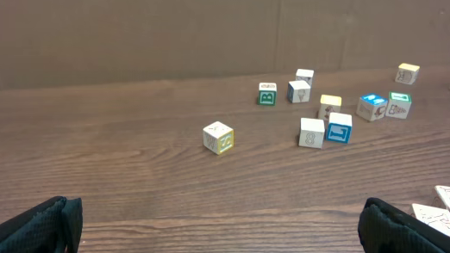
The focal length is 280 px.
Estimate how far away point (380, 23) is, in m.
0.57
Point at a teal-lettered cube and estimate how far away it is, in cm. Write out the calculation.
Pixel: (266, 87)
Endpoints: (267, 83), (267, 105)
Span in the image = 105 − 83 = 22 px
Actual span ≈ 3.9 cm
Distance = focal length × actual span ÷ span in the image = 280 × 3.9 ÷ 22 = 49.6 cm
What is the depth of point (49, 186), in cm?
34.5
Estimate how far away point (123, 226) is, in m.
0.29
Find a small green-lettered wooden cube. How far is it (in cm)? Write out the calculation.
Pixel: (399, 105)
Endpoints: (396, 117), (400, 93)
Span in the image = √((400 − 396)² + (117 − 93)²) = 24 px
Actual span ≈ 3.8 cm
Distance = focal length × actual span ÷ span in the image = 280 × 3.8 ÷ 24 = 44.3 cm
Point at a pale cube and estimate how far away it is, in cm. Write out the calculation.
Pixel: (217, 132)
Endpoints: (211, 124), (225, 150)
Span in the image = √((225 − 211)² + (150 − 124)²) = 30 px
Actual span ≈ 4.1 cm
Distance = focal length × actual span ÷ span in the image = 280 × 4.1 ÷ 30 = 38.3 cm
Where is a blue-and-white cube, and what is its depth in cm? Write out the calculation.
Pixel: (340, 126)
Endpoints: (337, 141), (342, 114)
Span in the image = √((342 − 337)² + (141 − 114)²) = 27 px
Actual span ≈ 3.9 cm
Distance = focal length × actual span ÷ span in the image = 280 × 3.9 ÷ 27 = 40.4 cm
